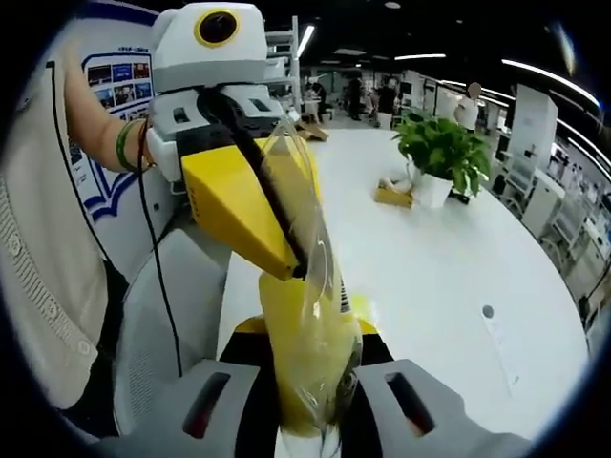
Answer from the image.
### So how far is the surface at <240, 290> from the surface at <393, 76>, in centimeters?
623.0 cm

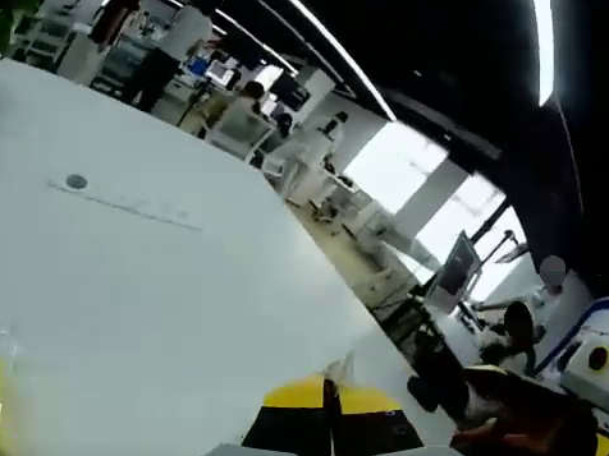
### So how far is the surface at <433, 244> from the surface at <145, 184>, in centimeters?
480.5 cm

